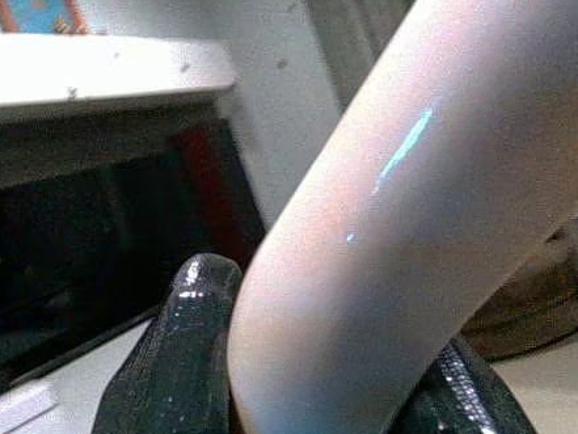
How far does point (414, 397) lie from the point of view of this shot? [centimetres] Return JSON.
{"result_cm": 6.2}
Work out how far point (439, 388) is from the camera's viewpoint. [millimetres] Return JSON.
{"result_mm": 62}
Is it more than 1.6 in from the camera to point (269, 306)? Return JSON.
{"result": true}
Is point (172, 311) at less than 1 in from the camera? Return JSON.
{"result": false}
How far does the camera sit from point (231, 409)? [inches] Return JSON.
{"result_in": 2.5}
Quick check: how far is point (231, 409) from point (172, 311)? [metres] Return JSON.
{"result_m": 0.014}
